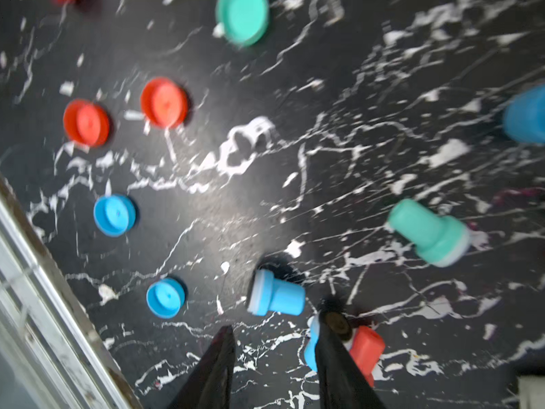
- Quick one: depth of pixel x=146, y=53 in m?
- approx. 0.142 m
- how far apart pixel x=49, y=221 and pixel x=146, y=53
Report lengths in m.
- approx. 0.140 m
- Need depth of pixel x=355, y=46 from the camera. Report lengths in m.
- approx. 0.125 m
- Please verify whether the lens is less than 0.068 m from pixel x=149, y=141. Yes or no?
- no
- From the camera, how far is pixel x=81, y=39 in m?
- approx. 0.147 m
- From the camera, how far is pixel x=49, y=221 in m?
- approx. 0.177 m
